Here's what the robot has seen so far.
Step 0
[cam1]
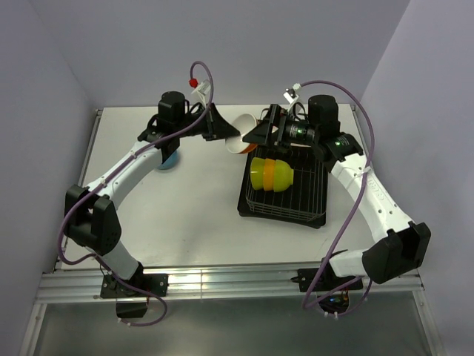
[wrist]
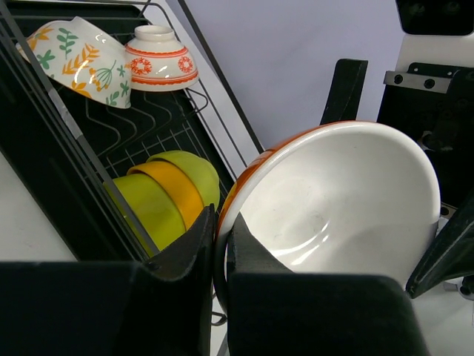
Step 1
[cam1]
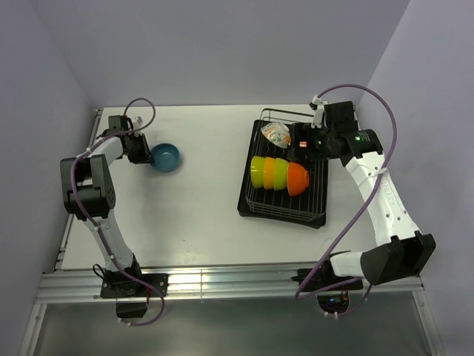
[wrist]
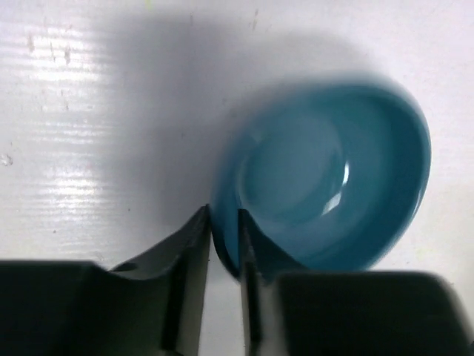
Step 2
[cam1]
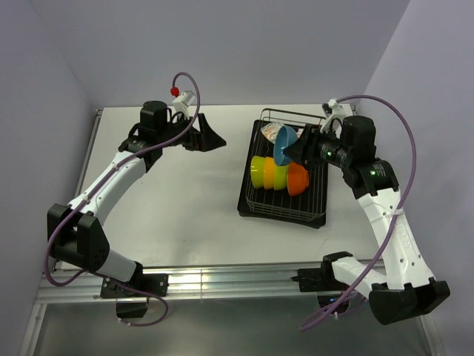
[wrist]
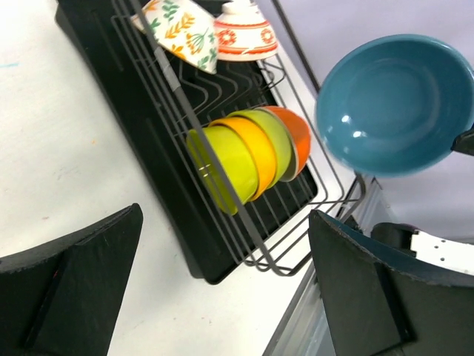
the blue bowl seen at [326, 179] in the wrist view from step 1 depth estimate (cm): 17.9
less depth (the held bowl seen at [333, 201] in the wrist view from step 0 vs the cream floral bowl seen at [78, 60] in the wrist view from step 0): held bowl
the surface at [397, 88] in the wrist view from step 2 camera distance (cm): 24.5
